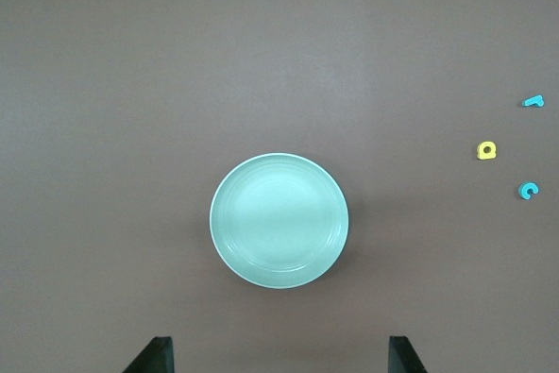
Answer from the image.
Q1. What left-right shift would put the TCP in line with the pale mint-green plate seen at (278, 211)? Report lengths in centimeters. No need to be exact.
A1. 3 cm to the left

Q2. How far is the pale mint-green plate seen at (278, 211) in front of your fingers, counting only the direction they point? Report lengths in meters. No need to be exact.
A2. Around 0.38 m

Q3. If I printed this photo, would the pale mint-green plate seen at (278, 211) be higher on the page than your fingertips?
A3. Yes

